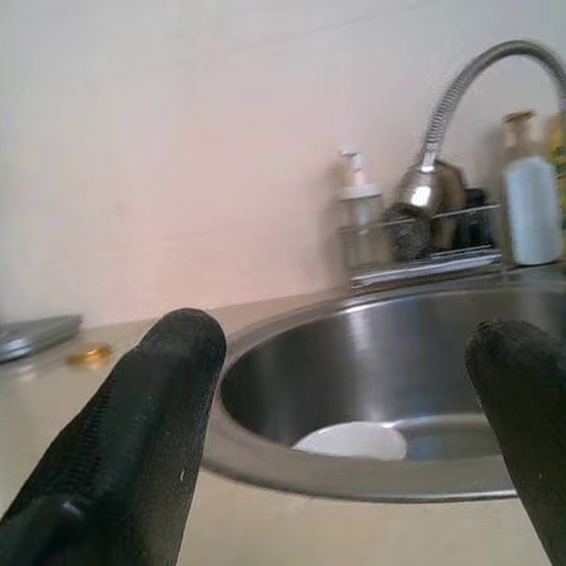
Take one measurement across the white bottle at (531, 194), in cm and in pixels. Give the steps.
Actual span ≈ 19.3 cm
Endpoints: (523, 114), (539, 264)
Apparent span = √((539 − 523)² + (264 − 114)²) = 151 px
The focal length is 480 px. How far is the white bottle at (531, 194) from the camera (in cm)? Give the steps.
Depth = focal length × actual span ÷ apparent span = 480 × 19.3 ÷ 151 = 61.4 cm
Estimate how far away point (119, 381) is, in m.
0.07
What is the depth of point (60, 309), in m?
0.79
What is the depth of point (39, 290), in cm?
79.2
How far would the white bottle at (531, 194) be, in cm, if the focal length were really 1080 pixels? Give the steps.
Depth = focal length × actual span ÷ apparent span = 1080 × 19.3 ÷ 151 = 138.0 cm
